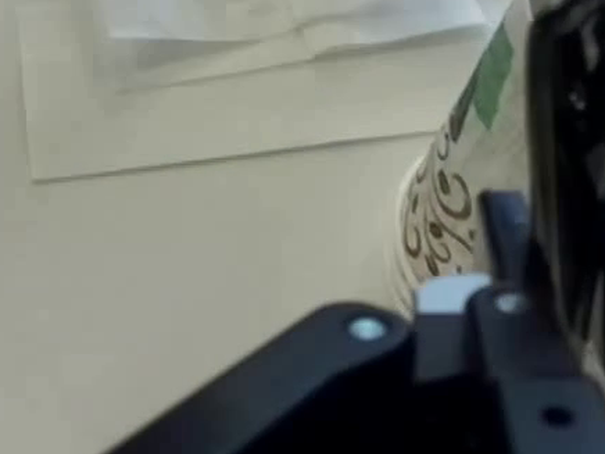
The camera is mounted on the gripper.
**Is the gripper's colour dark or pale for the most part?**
Mostly dark

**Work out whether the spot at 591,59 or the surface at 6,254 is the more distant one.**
the surface at 6,254

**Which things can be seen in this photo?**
A cup-like object with a printed pattern, some white paper or tissue, a pale surface and parts of a gripper are in view.

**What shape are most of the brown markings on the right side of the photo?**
Curls and swirls

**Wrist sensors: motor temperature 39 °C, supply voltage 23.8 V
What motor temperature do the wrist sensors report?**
The motor temperature is 39 °C.

